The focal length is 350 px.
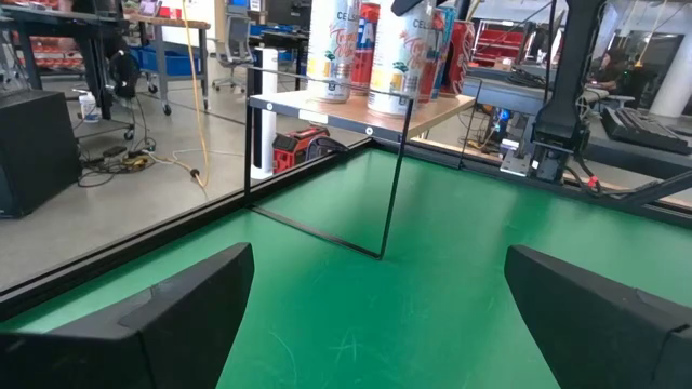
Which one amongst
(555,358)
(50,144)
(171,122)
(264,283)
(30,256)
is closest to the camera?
(555,358)

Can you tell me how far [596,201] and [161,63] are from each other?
3.99 m

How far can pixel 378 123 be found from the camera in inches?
14.14

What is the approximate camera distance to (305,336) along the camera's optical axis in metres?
0.28

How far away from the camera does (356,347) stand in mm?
279

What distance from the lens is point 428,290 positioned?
355 mm

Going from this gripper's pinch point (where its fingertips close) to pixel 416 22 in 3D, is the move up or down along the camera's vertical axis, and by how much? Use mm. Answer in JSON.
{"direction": "up", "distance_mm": 205}

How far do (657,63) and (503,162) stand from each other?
317.2 centimetres

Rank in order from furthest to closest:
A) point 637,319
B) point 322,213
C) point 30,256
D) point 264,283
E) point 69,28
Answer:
point 69,28 → point 30,256 → point 322,213 → point 264,283 → point 637,319

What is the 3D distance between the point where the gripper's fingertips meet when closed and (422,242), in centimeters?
34.2

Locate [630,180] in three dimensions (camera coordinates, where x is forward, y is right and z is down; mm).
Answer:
(692, 563, -34)

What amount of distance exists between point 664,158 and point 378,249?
0.92m

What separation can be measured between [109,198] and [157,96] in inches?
98.38

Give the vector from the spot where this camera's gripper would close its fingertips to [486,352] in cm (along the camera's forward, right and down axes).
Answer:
(17.8, 10.3, 10.9)

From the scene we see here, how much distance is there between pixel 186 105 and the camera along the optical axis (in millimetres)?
4230

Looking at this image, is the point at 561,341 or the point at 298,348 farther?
the point at 298,348

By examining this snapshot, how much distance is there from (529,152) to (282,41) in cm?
339.3

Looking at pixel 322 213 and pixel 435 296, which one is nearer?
pixel 435 296

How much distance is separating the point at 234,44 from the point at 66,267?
4.65 metres

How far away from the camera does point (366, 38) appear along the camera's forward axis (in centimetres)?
48.1

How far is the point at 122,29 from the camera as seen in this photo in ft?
10.18

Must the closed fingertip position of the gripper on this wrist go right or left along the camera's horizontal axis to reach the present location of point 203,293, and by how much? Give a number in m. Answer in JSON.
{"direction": "left", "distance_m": 0.042}

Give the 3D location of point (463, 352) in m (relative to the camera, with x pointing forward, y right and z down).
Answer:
(0.285, 0.094, 0.127)

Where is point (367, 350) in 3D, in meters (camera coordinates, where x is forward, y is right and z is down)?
(0.277, 0.014, 0.121)

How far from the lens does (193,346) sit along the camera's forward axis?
7.2 centimetres

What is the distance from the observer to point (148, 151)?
292.4 cm

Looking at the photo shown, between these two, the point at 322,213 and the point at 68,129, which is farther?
the point at 68,129
